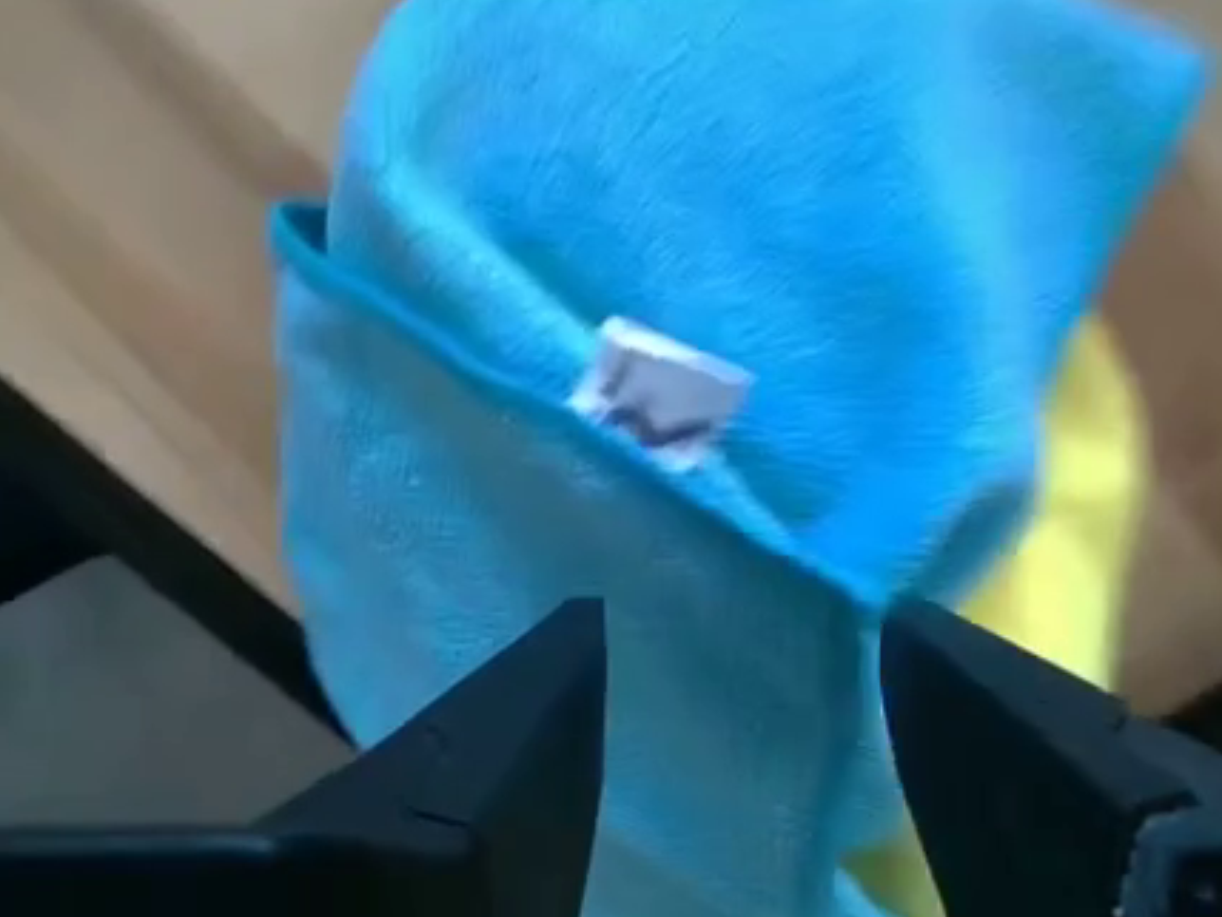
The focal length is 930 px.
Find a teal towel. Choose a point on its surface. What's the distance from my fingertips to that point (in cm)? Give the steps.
Where the fingertips would meet: at (758, 636), depth ≈ 10.9 cm
Teal towel: at (682, 533), depth ≈ 12.7 cm
Forward = object depth - fingertip depth = 12.7 - 10.9 = 1.8 cm
Right of the fingertips ≈ -0.9 cm
Down from the fingertips ≈ -1.1 cm
Total distance = sqrt(forward^2 + right^2 + down^2) = sqrt(1.8^2 + (-0.9)^2 + (-1.1)^2) = 2.3 cm
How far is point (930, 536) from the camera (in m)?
0.139
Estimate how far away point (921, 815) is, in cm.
9.4
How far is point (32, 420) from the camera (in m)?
0.222
